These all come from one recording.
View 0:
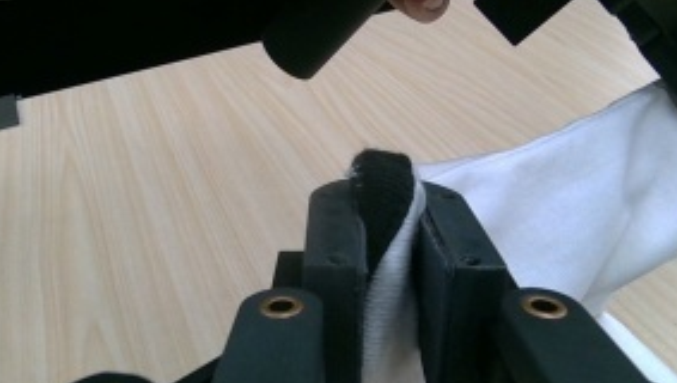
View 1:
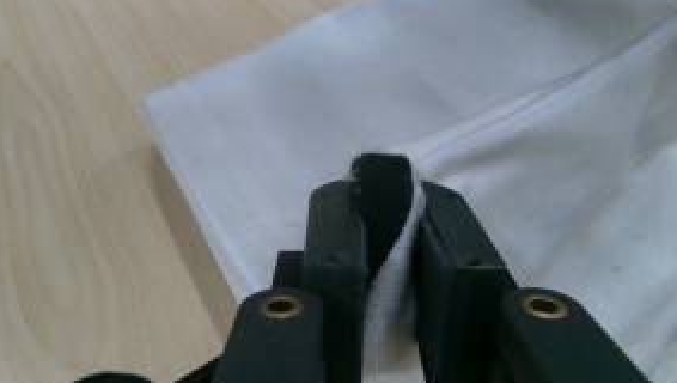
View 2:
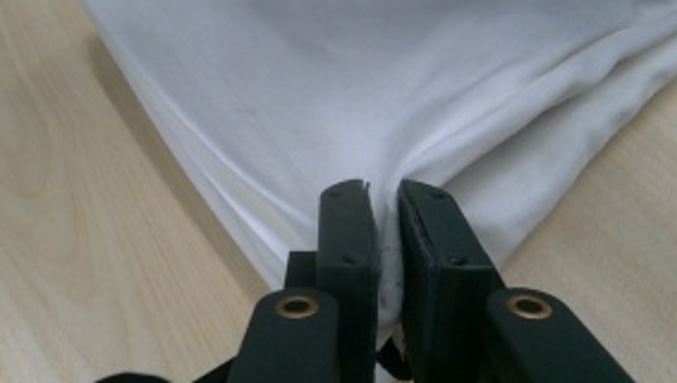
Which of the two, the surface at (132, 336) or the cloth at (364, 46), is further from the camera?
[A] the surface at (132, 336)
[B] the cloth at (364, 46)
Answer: [B] the cloth at (364, 46)
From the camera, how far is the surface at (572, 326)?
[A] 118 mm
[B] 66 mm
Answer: [B] 66 mm
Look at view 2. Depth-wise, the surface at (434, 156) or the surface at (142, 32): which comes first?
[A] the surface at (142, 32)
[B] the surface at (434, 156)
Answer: [B] the surface at (434, 156)
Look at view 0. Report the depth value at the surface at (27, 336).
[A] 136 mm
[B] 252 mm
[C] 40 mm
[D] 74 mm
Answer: [B] 252 mm
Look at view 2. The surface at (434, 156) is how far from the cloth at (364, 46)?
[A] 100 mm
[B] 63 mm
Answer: [B] 63 mm
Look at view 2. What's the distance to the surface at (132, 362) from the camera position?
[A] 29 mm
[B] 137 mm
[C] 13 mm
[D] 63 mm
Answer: [B] 137 mm
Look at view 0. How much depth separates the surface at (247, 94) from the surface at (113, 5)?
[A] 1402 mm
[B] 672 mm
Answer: [B] 672 mm
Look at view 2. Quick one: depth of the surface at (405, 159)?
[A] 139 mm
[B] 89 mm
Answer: [A] 139 mm
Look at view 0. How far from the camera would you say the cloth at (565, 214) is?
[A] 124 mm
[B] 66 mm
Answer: [A] 124 mm
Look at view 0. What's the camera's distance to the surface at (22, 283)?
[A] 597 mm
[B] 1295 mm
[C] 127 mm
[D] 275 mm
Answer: [D] 275 mm
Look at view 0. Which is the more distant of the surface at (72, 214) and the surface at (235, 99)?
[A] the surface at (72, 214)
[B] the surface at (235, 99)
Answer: [B] the surface at (235, 99)
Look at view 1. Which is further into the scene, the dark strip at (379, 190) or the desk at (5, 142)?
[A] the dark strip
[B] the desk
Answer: [B] the desk
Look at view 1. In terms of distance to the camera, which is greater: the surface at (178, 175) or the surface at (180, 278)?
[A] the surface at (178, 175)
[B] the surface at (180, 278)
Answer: [A] the surface at (178, 175)
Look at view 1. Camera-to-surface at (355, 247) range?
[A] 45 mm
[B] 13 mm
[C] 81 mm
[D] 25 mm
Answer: [C] 81 mm
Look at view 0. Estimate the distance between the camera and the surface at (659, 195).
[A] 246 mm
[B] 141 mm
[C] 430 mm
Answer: [B] 141 mm
